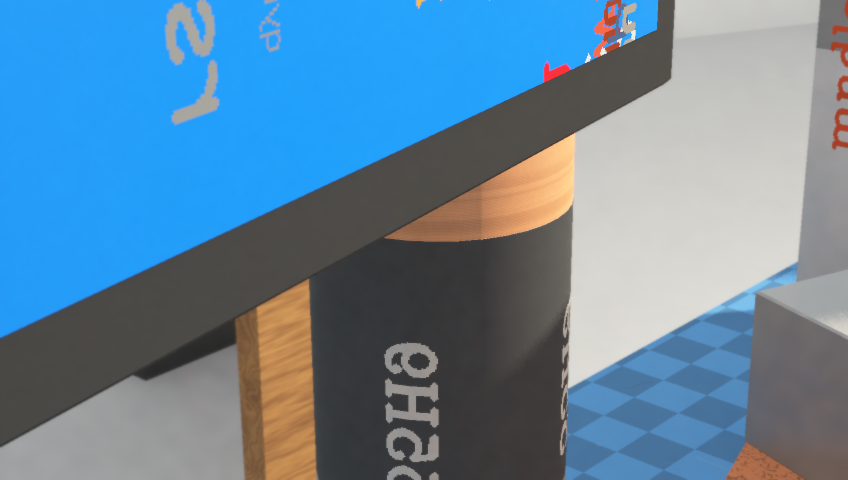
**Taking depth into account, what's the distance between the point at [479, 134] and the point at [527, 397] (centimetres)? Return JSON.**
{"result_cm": 11.3}

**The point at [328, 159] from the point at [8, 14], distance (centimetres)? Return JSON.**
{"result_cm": 5.5}

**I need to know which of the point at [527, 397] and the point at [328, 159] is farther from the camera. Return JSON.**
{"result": "point at [527, 397]"}

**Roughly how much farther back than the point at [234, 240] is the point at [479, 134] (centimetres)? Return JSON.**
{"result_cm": 4.5}

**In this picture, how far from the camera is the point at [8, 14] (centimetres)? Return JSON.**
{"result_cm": 13.4}

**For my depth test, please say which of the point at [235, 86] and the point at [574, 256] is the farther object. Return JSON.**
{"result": "point at [574, 256]"}

